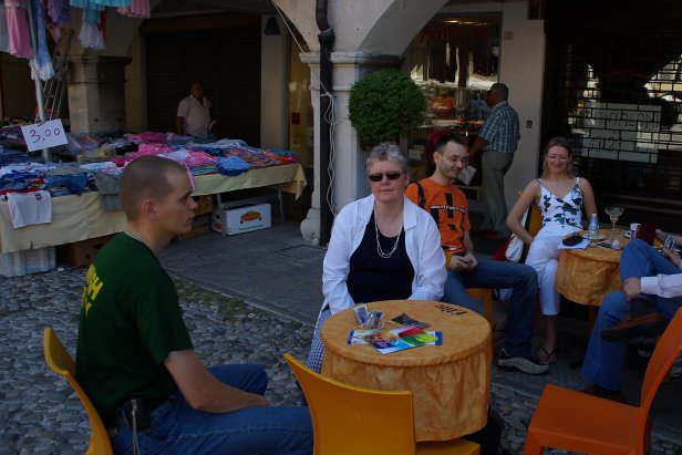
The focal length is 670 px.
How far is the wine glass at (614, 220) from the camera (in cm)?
460.5
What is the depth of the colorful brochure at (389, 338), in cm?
265.0
